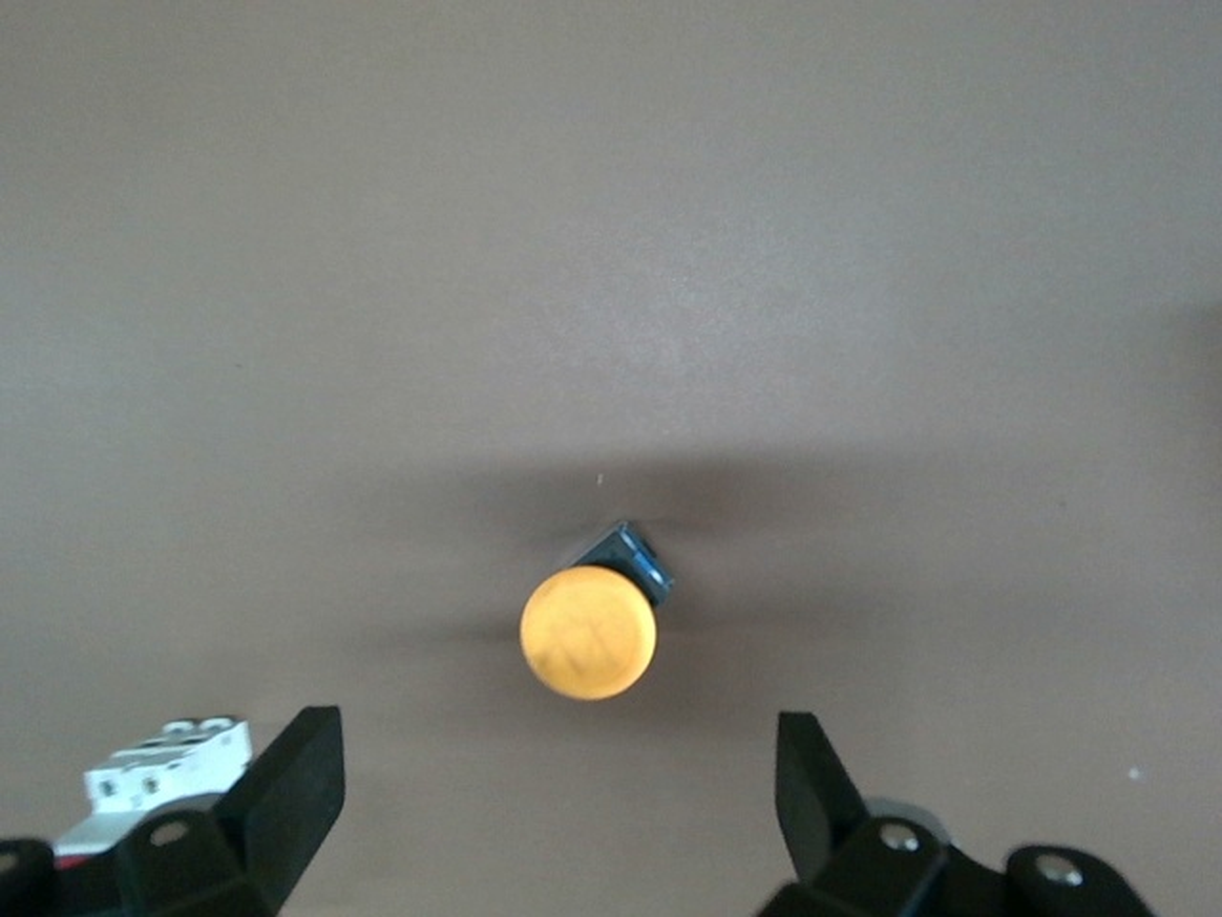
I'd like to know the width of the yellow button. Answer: Approximately 3.8 cm.
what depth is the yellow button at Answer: Approximately 21.0 cm.
